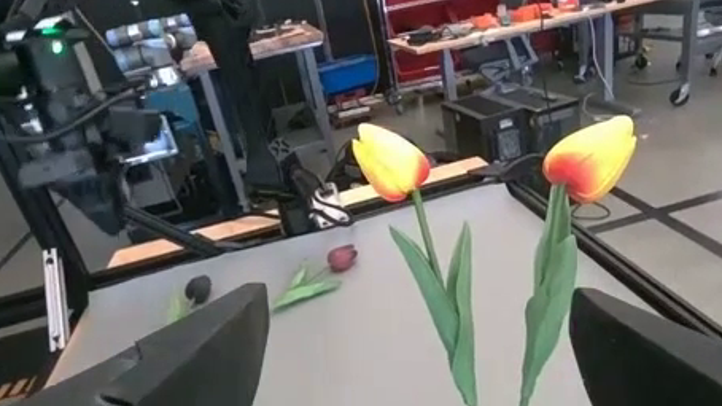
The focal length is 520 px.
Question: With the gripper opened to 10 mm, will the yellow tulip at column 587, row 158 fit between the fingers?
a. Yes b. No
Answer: b.

